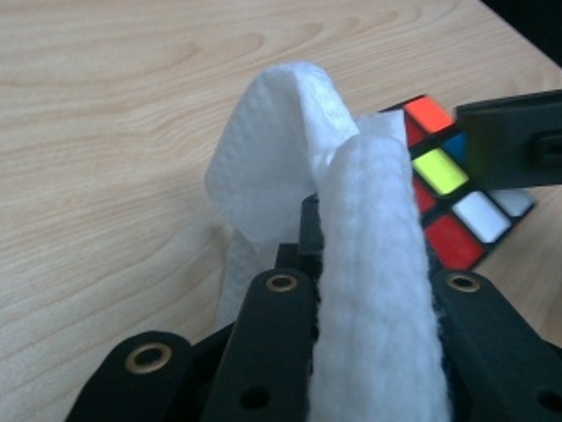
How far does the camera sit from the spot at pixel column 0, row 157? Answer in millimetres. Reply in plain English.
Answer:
The range from the camera to the spot at pixel column 0, row 157 is 143 mm.
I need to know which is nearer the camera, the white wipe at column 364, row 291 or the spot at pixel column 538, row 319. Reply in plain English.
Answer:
Of the spot at pixel column 538, row 319 and the white wipe at column 364, row 291, the one nearer the lens is the white wipe at column 364, row 291.
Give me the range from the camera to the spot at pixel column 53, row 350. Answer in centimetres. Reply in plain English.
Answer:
The distance between the lens and the spot at pixel column 53, row 350 is 11.4 cm.
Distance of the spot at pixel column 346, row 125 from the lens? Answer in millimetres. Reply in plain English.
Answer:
Looking through the camera, the spot at pixel column 346, row 125 is about 77 mm away.
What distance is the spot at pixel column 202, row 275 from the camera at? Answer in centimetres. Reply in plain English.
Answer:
Along the camera's viewing axis, the spot at pixel column 202, row 275 is 13.7 cm out.
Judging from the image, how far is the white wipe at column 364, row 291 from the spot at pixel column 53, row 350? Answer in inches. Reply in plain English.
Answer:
In the real scene, the white wipe at column 364, row 291 and the spot at pixel column 53, row 350 are separated by 3.9 in, point to point.
